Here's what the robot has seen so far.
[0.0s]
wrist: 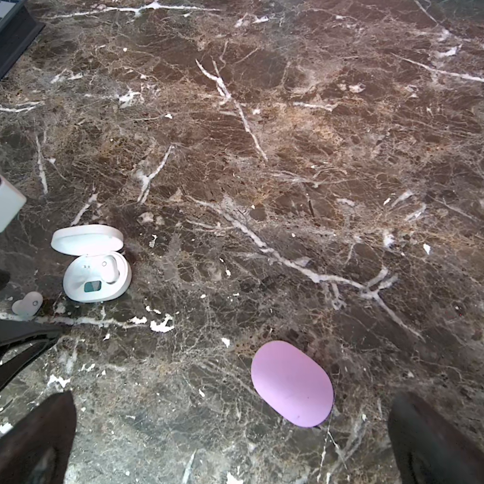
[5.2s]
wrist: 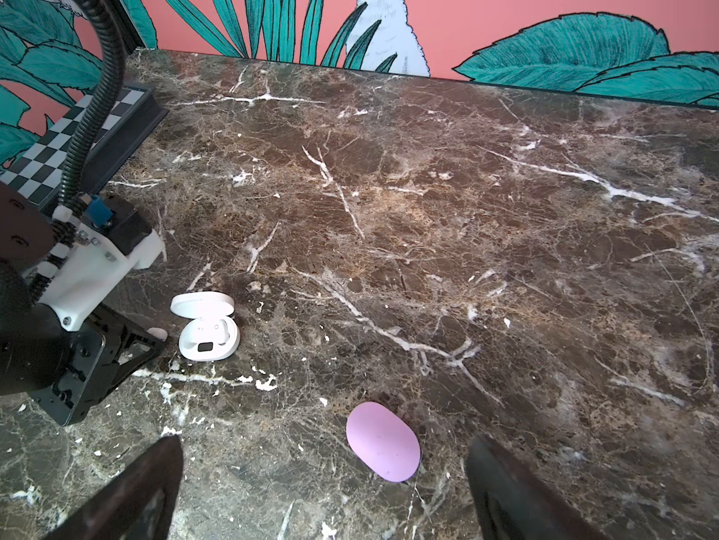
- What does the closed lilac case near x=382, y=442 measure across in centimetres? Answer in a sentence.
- That'd be about 4.1 cm.
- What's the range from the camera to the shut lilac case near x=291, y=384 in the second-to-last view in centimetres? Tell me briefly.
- About 22.1 cm from the camera.
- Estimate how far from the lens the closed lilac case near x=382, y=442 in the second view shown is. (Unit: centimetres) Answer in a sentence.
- The closed lilac case near x=382, y=442 in the second view shown sits about 23.1 cm away.
